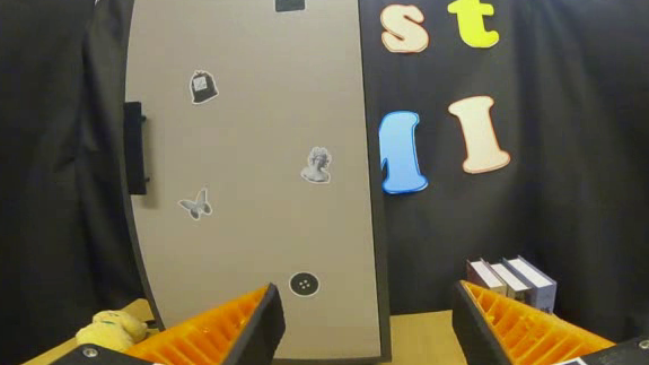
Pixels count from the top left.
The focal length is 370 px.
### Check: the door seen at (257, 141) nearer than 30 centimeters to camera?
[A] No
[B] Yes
[B] Yes

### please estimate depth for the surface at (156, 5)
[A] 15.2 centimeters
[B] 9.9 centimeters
[A] 15.2 centimeters

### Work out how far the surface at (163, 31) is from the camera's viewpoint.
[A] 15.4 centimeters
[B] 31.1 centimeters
[A] 15.4 centimeters

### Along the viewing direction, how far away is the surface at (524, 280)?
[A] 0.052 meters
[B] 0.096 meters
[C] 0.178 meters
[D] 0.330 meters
[C] 0.178 meters

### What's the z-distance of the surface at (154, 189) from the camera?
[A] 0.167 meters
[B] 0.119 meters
[A] 0.167 meters

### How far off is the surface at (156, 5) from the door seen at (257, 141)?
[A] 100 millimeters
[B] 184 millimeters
[A] 100 millimeters

